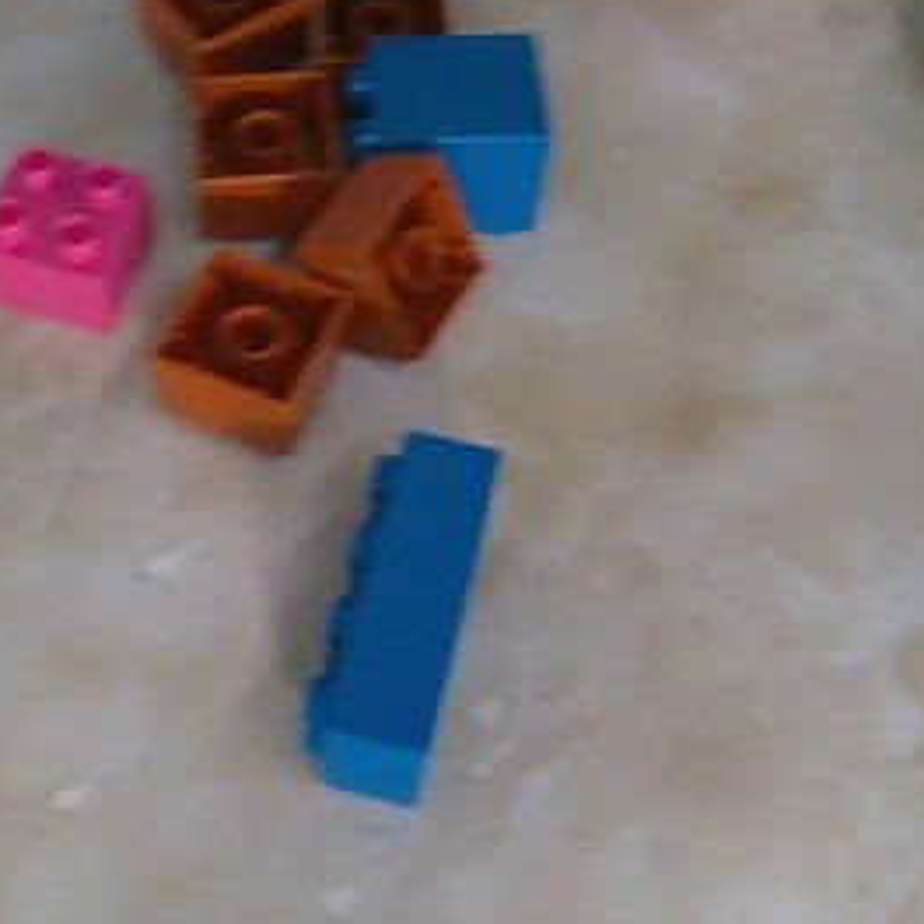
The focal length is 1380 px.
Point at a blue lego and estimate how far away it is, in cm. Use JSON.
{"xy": [418, 551], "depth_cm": 25.3}
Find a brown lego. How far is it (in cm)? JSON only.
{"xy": [246, 358], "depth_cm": 28.2}
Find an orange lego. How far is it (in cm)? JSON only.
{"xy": [222, 5], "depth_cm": 33.5}
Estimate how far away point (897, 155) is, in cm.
34.0
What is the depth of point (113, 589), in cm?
28.3
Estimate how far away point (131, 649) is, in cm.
27.7
